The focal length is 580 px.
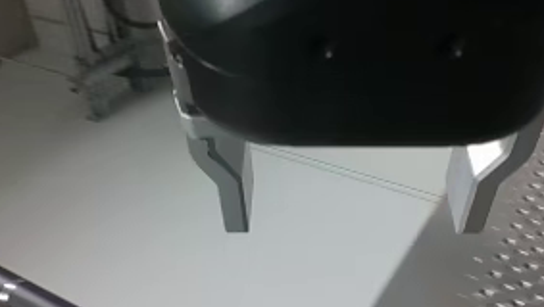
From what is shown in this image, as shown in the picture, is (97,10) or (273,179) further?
(97,10)

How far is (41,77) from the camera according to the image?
236.9 centimetres

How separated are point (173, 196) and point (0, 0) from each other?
1356mm

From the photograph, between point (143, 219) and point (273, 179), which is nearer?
point (143, 219)

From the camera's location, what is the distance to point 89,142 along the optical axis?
1.939m

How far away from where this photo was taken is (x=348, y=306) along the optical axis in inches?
51.13

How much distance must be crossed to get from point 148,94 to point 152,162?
1.474 ft

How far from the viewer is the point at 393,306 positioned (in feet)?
1.263

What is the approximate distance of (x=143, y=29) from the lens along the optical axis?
2087mm

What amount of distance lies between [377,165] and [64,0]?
42.53 inches

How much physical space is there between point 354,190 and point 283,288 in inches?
16.14

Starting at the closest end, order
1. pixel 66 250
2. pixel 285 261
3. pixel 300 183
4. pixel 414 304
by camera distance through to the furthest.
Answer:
1. pixel 414 304
2. pixel 285 261
3. pixel 66 250
4. pixel 300 183

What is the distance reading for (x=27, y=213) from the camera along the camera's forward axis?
165.9 centimetres

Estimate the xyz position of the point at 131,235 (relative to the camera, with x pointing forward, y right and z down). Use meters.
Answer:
(1.545, -0.366, 0.215)

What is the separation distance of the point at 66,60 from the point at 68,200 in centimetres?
100.7

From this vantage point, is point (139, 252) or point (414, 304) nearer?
point (414, 304)

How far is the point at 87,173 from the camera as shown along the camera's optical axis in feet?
5.903

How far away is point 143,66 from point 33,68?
1.948 ft

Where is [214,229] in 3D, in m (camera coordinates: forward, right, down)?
(1.537, -0.151, 0.200)

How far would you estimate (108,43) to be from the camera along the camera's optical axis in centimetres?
207.9

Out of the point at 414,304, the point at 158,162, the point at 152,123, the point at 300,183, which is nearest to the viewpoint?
the point at 414,304

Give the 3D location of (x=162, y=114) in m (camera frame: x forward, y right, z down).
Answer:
(2.062, -0.378, -0.135)

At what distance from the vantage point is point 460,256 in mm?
420
